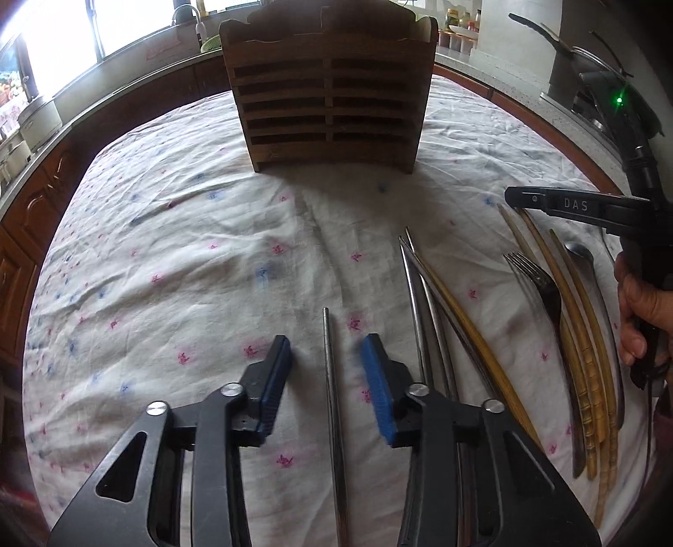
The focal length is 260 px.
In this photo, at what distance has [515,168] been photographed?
0.713 feet

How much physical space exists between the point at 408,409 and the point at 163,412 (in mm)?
78

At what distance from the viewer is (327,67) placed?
0.442 feet

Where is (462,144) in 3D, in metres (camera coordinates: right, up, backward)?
(0.158, 0.149, -0.237)

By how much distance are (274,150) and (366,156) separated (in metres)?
0.077

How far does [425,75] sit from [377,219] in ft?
0.379

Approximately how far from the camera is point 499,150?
23.6 centimetres

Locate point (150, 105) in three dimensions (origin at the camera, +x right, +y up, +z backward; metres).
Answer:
(-0.828, 0.813, -0.829)

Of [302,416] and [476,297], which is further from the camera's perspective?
[476,297]

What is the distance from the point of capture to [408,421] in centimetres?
6.7

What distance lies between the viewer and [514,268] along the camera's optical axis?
14.7 cm

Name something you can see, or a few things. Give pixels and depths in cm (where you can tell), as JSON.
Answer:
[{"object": "single steel chopstick", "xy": [332, 379], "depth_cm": 11.6}, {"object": "fork", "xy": [543, 286], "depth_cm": 12.5}, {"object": "spoon", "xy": [583, 255]}, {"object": "cloth-covered bench", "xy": [177, 236], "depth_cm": 17.2}]

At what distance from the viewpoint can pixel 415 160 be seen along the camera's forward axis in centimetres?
21.6

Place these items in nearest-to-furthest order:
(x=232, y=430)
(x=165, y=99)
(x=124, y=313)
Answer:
1. (x=232, y=430)
2. (x=124, y=313)
3. (x=165, y=99)

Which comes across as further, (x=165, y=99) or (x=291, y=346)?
(x=165, y=99)

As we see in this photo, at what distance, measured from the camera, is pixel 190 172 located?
219mm

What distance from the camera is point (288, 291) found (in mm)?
143

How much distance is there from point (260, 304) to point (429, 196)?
0.484ft
